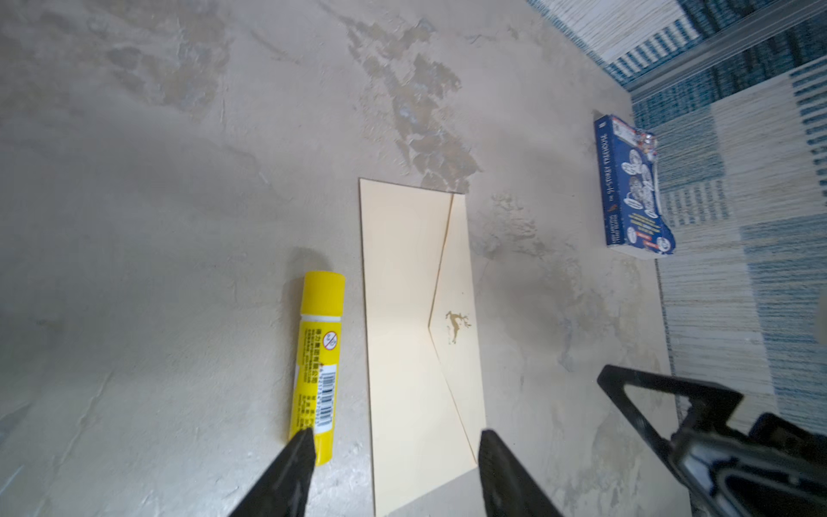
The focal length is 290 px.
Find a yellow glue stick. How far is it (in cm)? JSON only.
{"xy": [317, 358], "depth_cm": 16.7}
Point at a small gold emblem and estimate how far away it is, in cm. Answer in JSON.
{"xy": [457, 324], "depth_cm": 25.3}
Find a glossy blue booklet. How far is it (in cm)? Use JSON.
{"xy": [634, 188], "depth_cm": 44.2}
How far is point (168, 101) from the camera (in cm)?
16.6
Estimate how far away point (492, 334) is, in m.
0.27
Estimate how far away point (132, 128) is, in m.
0.16
